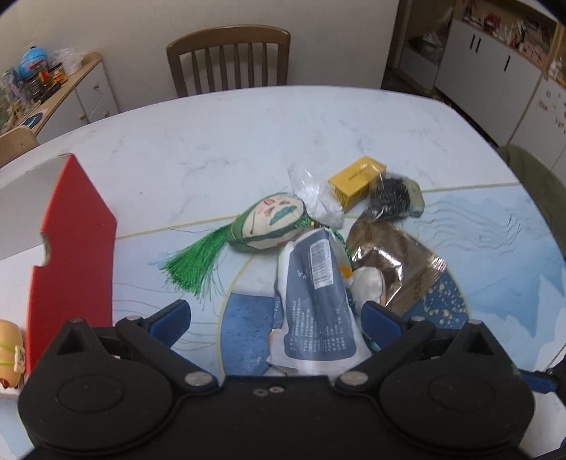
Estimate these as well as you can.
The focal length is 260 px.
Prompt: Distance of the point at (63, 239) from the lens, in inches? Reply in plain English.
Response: The camera sees the point at (63, 239) at a depth of 6.1 in.

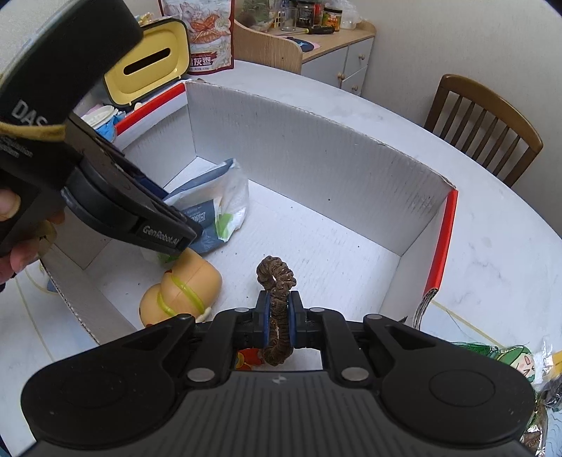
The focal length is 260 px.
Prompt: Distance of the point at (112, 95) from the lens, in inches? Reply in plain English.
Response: The camera sees the point at (112, 95) at a depth of 13.0 in.

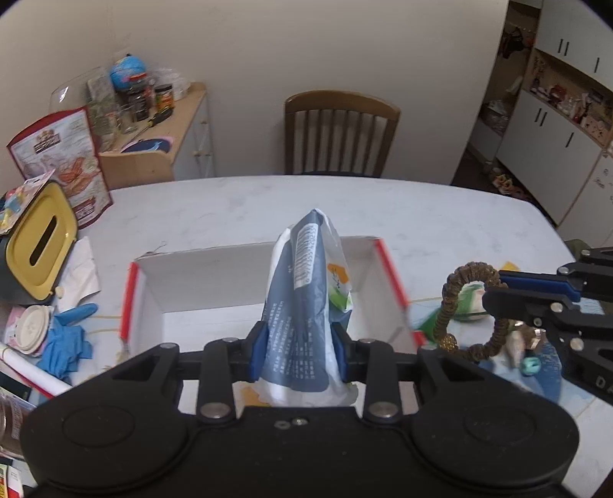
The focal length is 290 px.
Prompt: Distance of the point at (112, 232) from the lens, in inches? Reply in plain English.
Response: The camera sees the point at (112, 232) at a depth of 17.1 in.

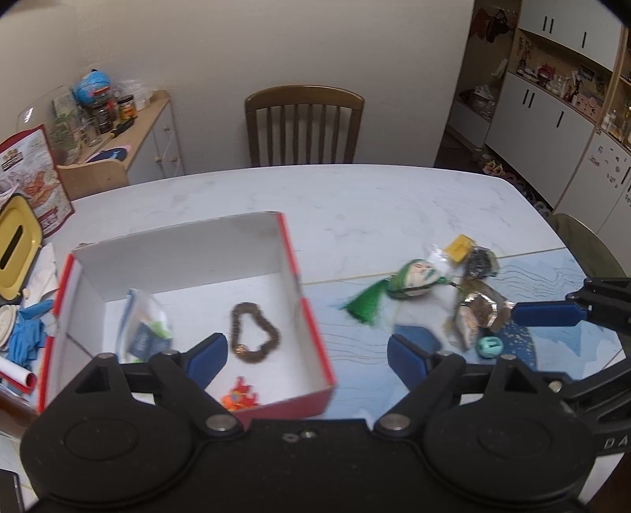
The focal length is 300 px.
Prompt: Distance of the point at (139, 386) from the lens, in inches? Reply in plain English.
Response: The camera sees the point at (139, 386) at a depth of 3.1 in.

